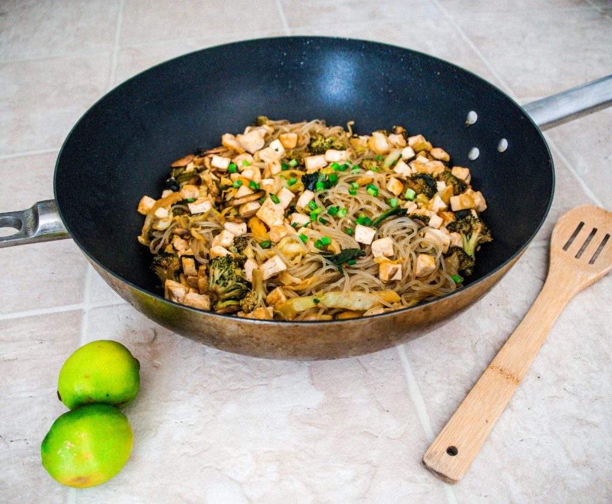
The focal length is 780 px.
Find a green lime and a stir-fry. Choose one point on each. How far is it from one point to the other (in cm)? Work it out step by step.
Green lime: at (86, 446), depth ≈ 47.9 cm
Stir-fry: at (314, 224), depth ≈ 62.9 cm
Offset in the image plane ≈ 20.1 cm
Depth offset = 62.9 - 47.9 = 15.0 cm
Total distance = √(offset in the image plane² + depth offset²) = √(20.1² + 15.0²) = 25.1 cm
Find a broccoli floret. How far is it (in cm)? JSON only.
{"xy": [226, 282], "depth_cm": 57.5}
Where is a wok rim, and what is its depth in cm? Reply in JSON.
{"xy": [332, 321], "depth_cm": 46.4}
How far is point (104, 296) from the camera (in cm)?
62.7
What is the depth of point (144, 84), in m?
0.653
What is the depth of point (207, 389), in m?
0.560
